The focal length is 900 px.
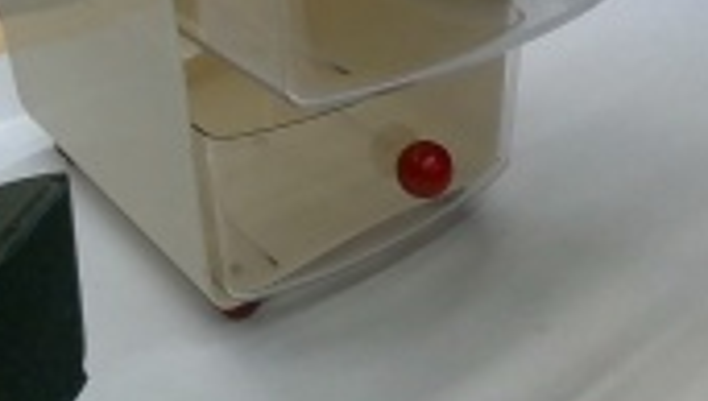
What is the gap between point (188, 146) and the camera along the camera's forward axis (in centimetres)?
24.2

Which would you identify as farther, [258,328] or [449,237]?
[449,237]

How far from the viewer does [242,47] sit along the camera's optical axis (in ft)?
0.67

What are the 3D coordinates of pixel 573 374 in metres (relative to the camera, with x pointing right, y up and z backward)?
(0.067, -0.053, -0.278)

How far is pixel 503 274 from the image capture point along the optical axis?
31.6cm

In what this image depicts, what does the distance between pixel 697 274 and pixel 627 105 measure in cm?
12.0

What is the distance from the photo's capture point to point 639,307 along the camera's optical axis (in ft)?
0.99

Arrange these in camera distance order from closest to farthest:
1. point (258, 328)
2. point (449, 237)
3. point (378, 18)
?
point (378, 18) → point (258, 328) → point (449, 237)

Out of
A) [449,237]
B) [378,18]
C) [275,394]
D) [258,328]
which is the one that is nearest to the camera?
[378,18]

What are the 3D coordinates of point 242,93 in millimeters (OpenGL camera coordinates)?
(-29, 28, -236)

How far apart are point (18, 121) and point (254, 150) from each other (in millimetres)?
205

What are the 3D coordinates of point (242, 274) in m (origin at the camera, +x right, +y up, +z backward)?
(-0.033, -0.022, -0.270)

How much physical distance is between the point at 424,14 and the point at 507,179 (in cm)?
17.7

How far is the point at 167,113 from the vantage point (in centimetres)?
24.5

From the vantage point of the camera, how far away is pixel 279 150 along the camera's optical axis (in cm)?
24.8

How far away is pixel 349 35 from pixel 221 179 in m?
0.07

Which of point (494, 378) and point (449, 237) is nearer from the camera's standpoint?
point (494, 378)

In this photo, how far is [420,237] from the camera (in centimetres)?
33.4

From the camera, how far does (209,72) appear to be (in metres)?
0.23

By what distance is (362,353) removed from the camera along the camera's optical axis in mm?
285

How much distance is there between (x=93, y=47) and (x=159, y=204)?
5.2 cm

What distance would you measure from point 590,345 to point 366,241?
7.8 cm
